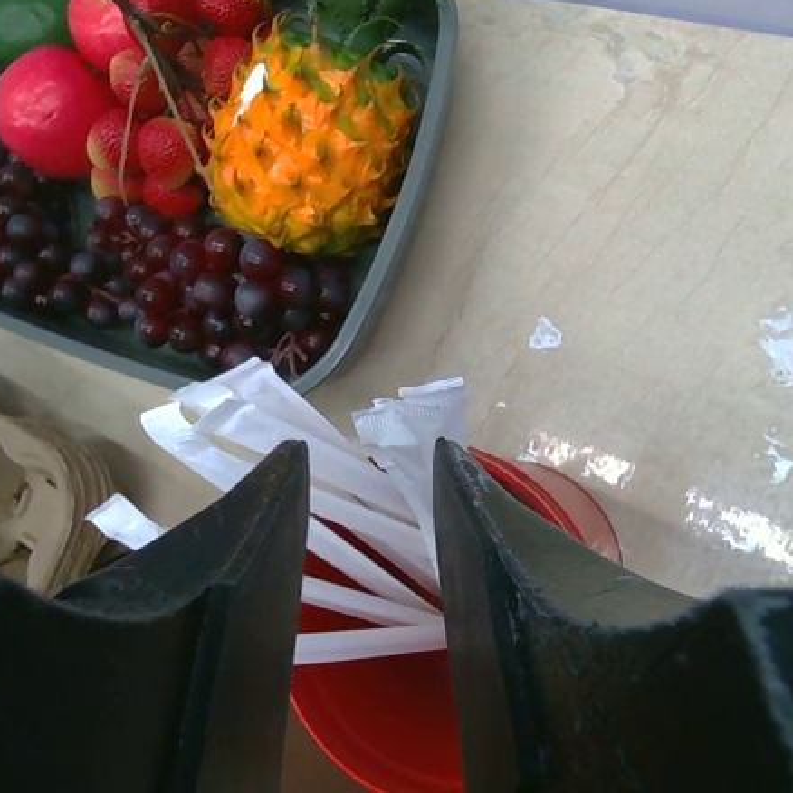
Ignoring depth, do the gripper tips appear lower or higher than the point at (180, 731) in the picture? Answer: Higher
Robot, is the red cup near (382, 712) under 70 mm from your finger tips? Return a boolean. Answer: False
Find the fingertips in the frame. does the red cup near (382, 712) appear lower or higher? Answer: Lower
